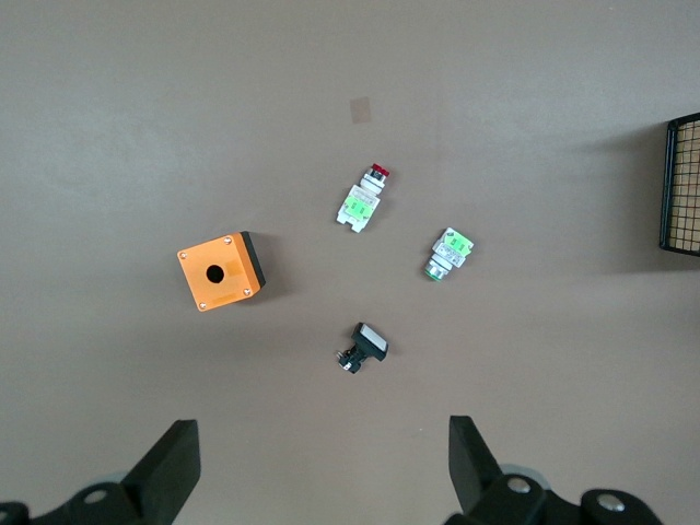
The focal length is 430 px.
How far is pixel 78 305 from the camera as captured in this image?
577mm

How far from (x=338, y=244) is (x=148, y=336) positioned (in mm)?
293

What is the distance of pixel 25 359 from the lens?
23.41 inches

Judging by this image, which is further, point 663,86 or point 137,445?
point 137,445

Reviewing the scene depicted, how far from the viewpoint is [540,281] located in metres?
0.545

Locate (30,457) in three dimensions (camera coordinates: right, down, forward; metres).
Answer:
(-0.477, 0.281, 0.622)

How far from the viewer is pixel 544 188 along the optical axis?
525 mm

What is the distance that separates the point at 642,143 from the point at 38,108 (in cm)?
75.3

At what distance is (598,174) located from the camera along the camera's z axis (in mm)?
519

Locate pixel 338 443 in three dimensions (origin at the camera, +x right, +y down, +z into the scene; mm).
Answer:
(-21, 249, 597)

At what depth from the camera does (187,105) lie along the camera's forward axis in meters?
0.525

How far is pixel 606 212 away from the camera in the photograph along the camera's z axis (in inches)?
20.74

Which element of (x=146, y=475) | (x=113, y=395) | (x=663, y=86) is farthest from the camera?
(x=113, y=395)

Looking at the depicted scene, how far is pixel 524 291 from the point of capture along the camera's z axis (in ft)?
1.799

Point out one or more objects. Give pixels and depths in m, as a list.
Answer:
- orange box (221,272): 0.511 m
- red button (362,199): 0.513 m

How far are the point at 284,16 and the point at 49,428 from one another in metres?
0.653

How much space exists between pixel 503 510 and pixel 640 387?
596mm

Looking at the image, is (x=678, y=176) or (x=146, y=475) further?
(x=678, y=176)
